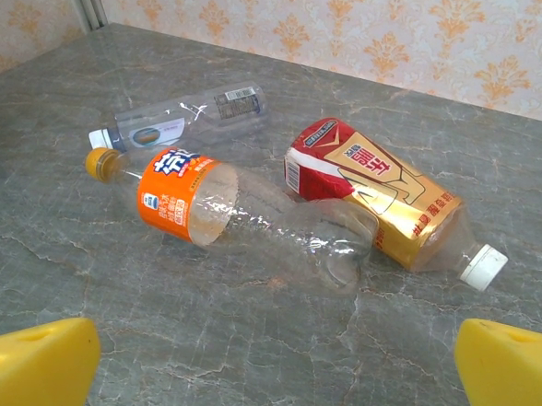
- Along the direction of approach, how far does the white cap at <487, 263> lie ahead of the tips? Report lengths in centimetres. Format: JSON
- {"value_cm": 12.5}
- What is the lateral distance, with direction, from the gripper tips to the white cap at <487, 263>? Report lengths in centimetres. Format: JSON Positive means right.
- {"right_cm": 13.9}
